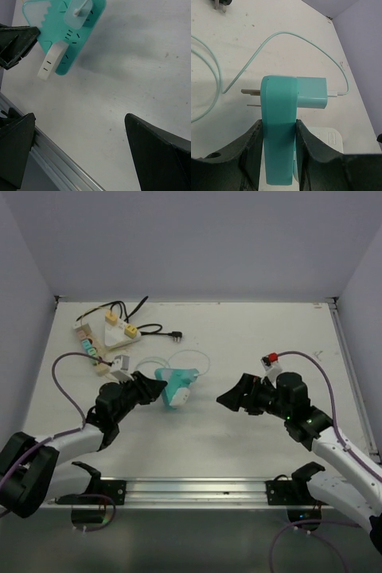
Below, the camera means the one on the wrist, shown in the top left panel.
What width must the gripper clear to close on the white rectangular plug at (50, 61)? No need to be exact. Something like 0.02 m.
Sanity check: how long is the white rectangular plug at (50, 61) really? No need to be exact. That's around 0.07 m.
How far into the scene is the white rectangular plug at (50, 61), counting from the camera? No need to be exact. I'd say 0.24 m.
